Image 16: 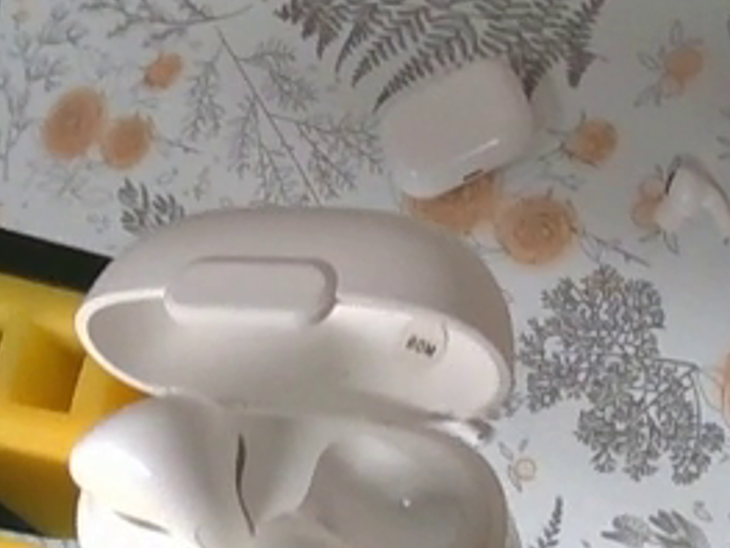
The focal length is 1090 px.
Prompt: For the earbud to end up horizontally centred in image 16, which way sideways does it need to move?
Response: right

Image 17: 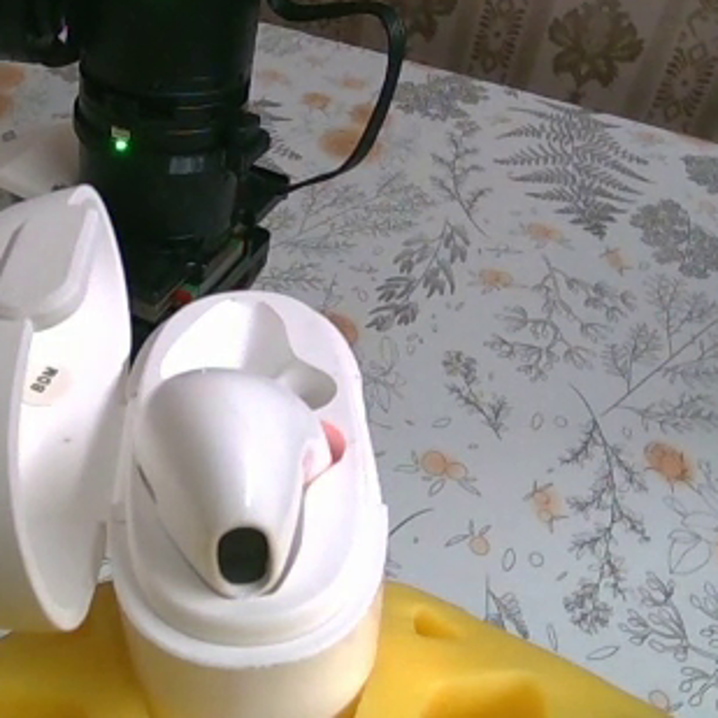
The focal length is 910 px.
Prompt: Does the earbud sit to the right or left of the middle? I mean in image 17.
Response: left

